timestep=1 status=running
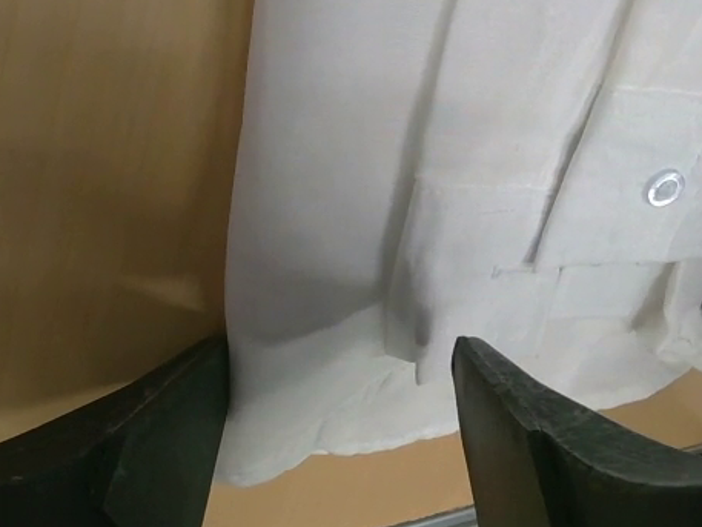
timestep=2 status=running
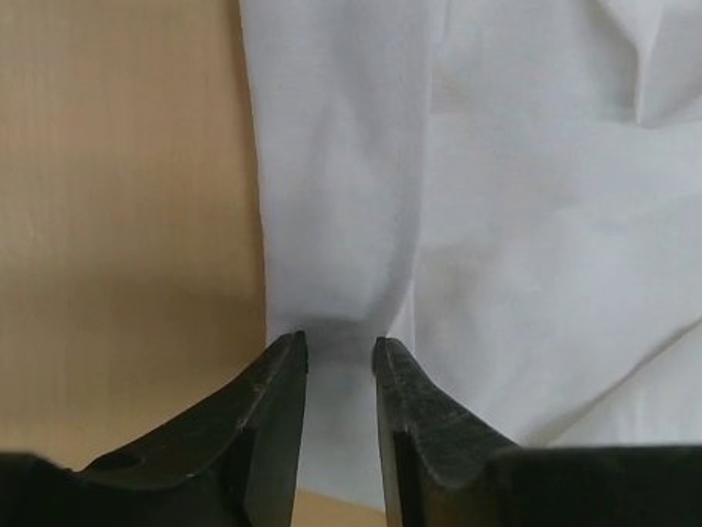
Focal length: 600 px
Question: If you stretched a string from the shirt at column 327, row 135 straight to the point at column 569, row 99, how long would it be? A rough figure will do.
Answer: 0.06 meters

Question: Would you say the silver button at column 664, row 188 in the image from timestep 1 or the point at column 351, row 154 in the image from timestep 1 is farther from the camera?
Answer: the silver button at column 664, row 188 in the image from timestep 1

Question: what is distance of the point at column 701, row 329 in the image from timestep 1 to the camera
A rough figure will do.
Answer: 0.25 meters

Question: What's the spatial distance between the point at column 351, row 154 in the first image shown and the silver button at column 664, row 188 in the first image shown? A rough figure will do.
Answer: 0.10 meters

